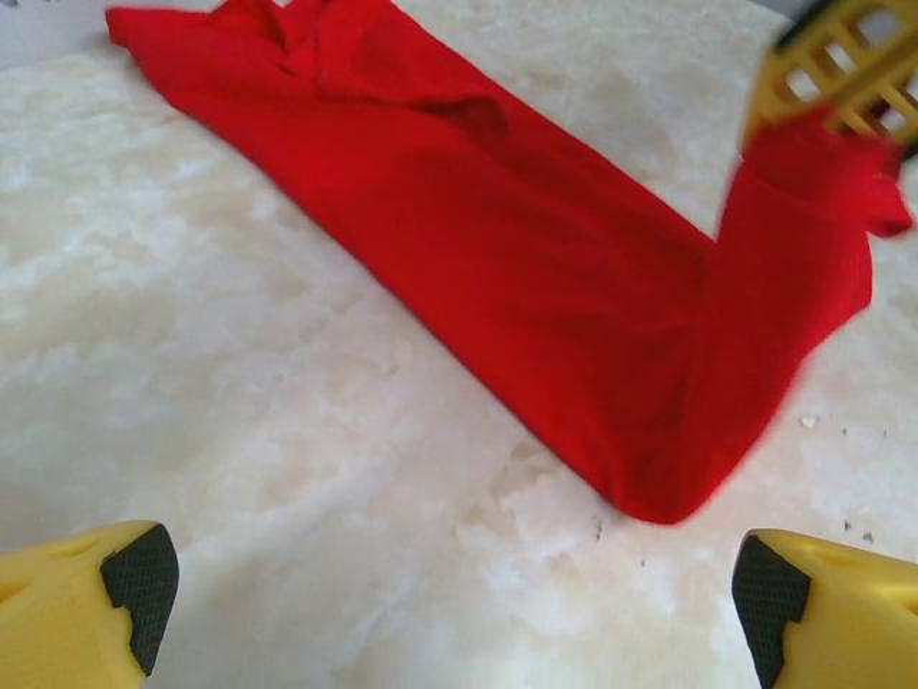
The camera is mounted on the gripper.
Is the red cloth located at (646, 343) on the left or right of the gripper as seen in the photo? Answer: right
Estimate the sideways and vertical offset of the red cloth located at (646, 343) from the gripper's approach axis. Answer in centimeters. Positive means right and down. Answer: (9.3, 4.5)
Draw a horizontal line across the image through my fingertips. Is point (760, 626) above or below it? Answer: below
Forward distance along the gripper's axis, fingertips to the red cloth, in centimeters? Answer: 17.8
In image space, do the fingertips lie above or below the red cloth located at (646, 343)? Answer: below
